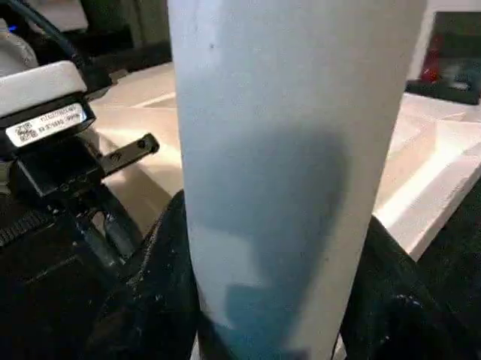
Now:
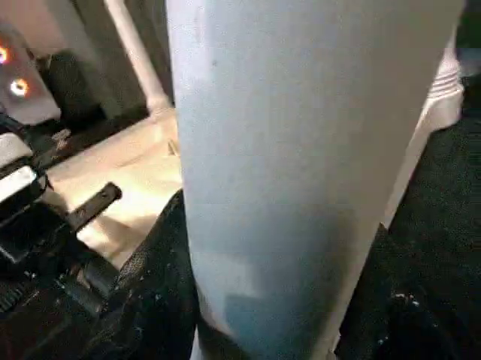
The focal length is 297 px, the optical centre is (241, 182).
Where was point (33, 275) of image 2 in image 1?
[54, 211]
